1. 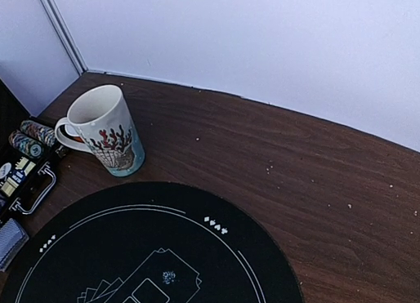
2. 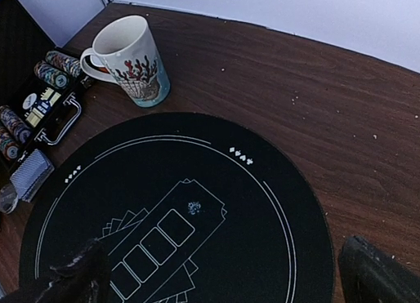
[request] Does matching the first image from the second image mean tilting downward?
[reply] No
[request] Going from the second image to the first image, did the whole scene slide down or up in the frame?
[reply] Down
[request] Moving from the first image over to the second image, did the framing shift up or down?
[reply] Down
